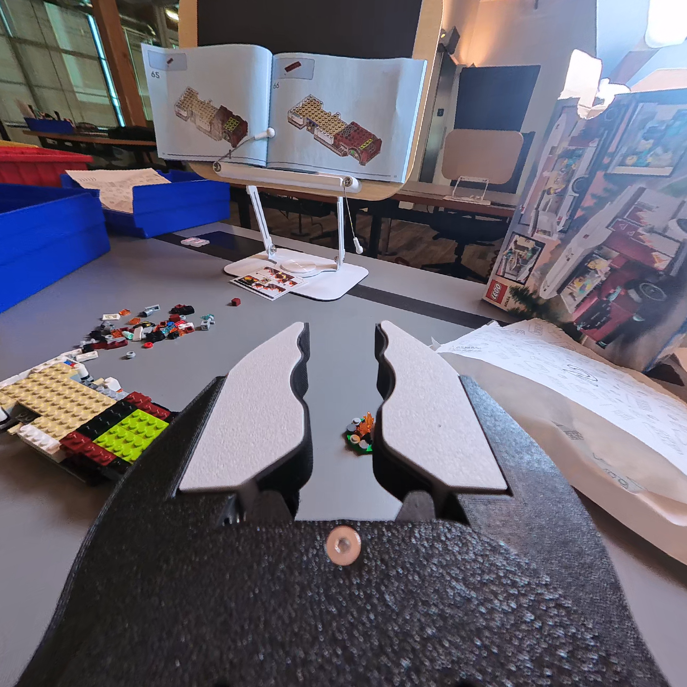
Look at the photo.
Operator: Is the separation between the point at (57, 43) and the camera under 2.2 m?
Robot: no
Operator: Is the point at (670, 366) located more distant from the camera compared to the point at (684, 671)?
Robot: yes
Operator: Note to self: check how much farther the point at (264, 52) is from the camera than the point at (96, 418). Measure in m. Leave out the unit.
Robot: 0.145
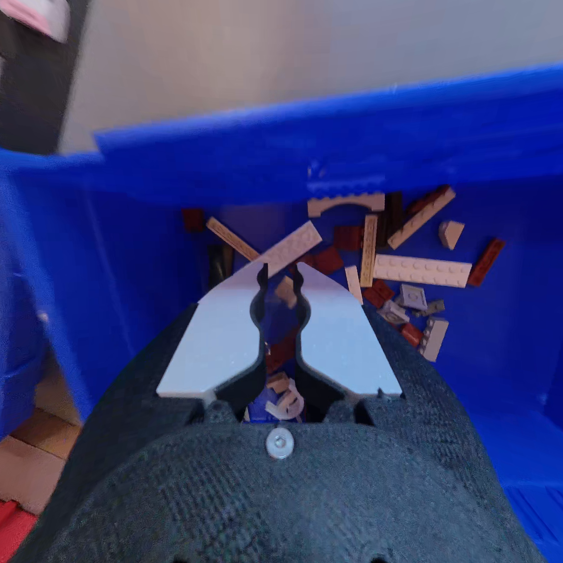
Operator: Is the separation between the point at (133, 240) and the camera under 0.2 m?
Robot: yes
Operator: Is the point at (172, 396) located more distant from the camera compared to the point at (281, 99)?
Robot: no
Operator: Note to self: check how much farther the point at (3, 118) is from the camera than the point at (505, 83). Measure in m. Leave out the unit.
Robot: 0.104
